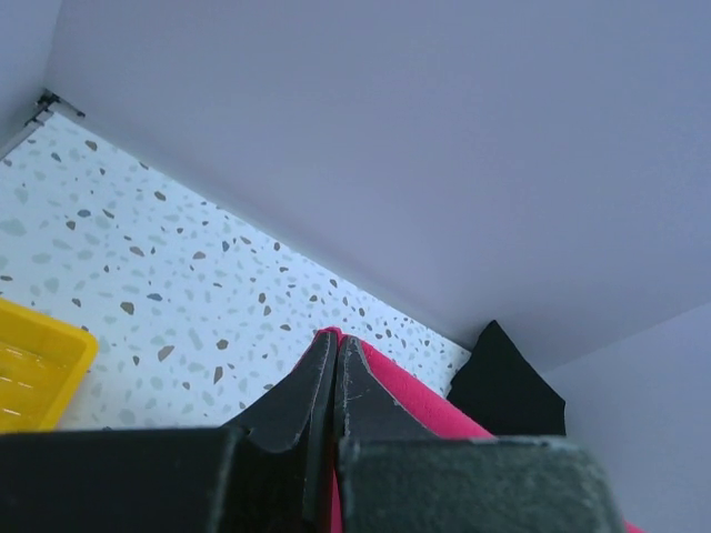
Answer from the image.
Report the depth value at point (332, 202).
[A] 75.7 centimeters
[B] 22.5 centimeters
[C] 41.2 centimeters
[A] 75.7 centimeters
Report the depth value at point (497, 395).
[A] 88.1 centimeters
[B] 155.4 centimeters
[A] 88.1 centimeters
Find the distance between point (394, 287) and the camera.
[A] 90.9 centimeters
[B] 58.1 centimeters
[A] 90.9 centimeters
